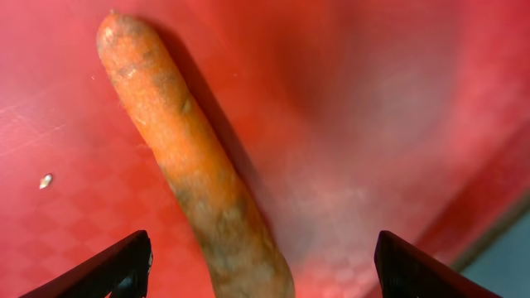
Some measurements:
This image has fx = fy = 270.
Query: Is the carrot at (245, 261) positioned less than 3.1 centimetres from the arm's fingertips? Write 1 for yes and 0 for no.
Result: 1
